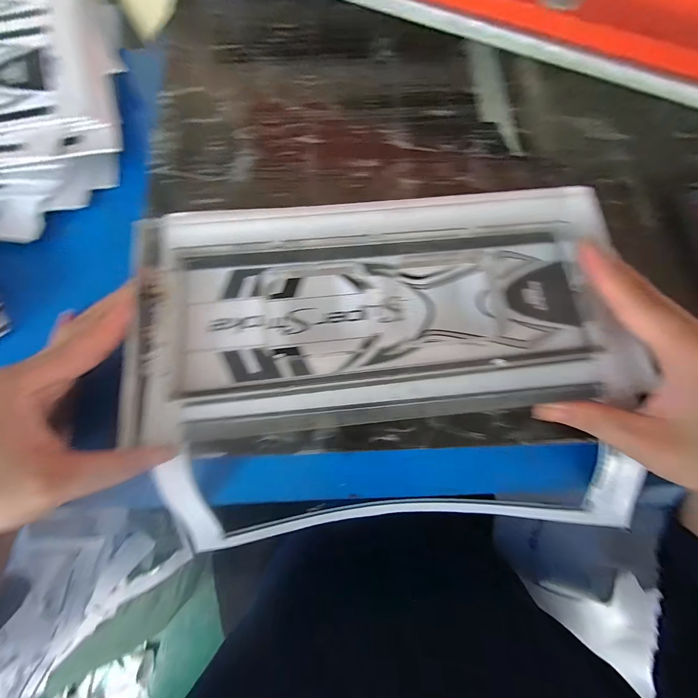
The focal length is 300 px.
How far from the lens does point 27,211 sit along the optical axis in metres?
0.24

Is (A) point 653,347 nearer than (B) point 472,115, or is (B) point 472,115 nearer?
(A) point 653,347

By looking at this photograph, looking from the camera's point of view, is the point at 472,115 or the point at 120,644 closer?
the point at 472,115

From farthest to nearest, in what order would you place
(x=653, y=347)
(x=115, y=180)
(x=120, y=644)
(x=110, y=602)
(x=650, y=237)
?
(x=120, y=644) → (x=110, y=602) → (x=115, y=180) → (x=650, y=237) → (x=653, y=347)

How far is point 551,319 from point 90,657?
3.166 feet

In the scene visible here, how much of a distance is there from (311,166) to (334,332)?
14.4 cm

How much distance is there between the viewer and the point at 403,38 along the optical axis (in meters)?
0.28

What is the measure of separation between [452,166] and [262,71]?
19.4cm

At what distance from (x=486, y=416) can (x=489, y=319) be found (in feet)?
0.22

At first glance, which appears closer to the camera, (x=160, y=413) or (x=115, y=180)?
(x=160, y=413)

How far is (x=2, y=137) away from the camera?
0.24m

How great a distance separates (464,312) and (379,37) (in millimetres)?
281

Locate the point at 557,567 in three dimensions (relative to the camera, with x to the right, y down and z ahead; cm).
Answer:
(25.3, 26.5, 36.5)

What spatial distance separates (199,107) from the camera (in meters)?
0.26

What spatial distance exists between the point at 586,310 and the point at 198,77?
36.5 cm

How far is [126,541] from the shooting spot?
1.850 ft

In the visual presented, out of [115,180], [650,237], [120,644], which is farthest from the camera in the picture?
[120,644]

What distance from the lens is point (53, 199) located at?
0.818 ft

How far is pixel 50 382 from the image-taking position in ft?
0.54

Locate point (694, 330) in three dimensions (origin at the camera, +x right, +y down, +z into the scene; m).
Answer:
(0.192, -0.010, 0.167)

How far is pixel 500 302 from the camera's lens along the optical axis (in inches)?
8.35

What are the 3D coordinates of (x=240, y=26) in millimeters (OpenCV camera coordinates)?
(-100, -297, 277)

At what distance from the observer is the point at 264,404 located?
19.3 centimetres
